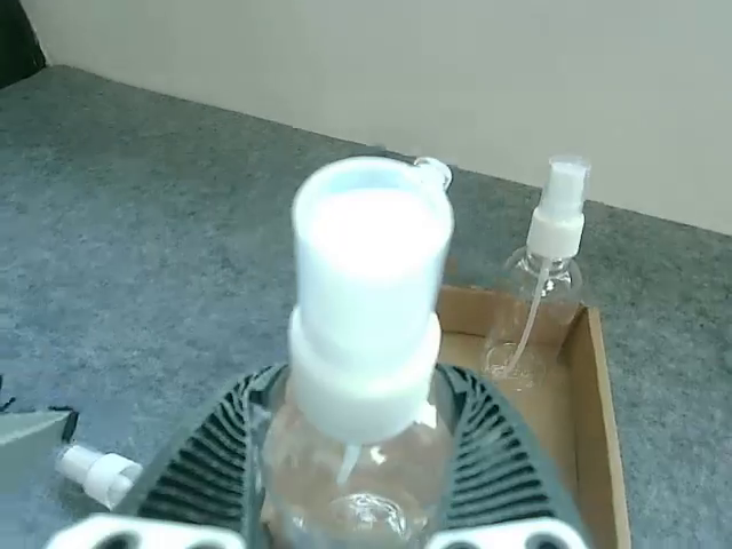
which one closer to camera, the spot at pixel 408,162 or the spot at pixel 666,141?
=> spot at pixel 666,141
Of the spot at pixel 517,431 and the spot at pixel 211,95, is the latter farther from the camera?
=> Yes.
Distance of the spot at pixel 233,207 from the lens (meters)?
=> 0.438
